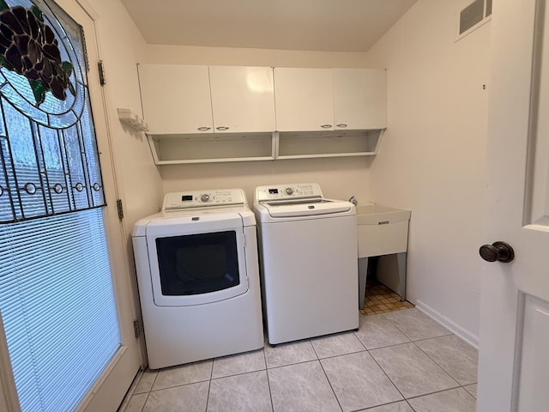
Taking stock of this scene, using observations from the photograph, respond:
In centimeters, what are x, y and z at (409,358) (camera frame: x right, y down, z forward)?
(85, 96, 152)

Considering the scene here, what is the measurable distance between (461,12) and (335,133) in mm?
1231

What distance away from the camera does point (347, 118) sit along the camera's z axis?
2195 millimetres

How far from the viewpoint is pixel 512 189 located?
0.66 m

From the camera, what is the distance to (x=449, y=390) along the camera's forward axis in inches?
50.8

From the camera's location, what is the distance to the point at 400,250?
2094 millimetres

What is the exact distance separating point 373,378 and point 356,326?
0.43m

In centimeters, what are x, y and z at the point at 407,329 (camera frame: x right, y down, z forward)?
(100, 92, 179)

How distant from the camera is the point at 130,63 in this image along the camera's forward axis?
5.65 feet

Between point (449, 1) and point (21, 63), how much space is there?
225cm

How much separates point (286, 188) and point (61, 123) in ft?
5.21

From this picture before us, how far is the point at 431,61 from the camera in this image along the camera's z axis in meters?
1.71

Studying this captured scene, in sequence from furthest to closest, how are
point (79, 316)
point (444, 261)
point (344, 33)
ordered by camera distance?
point (344, 33), point (444, 261), point (79, 316)

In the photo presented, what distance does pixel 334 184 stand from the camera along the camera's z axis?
261 centimetres

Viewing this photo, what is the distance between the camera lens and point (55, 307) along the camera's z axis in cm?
96

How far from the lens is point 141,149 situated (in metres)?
1.79

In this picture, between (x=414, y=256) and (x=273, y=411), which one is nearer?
(x=273, y=411)

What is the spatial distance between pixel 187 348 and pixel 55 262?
95 cm

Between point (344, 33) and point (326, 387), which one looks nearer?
point (326, 387)

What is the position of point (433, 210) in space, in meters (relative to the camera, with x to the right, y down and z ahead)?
(1.20, 0.04, 1.81)

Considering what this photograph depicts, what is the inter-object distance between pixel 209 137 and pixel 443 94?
6.15 feet

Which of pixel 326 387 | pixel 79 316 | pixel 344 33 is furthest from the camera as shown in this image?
pixel 344 33

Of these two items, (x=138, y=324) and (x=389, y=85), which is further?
(x=389, y=85)
